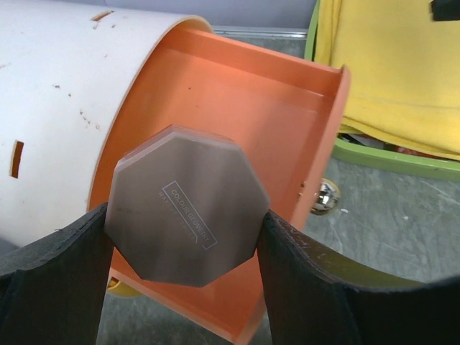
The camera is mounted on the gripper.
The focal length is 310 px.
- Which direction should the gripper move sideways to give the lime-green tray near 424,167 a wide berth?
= left
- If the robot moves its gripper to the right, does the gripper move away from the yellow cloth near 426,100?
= No
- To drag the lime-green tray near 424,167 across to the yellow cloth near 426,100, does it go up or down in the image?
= up
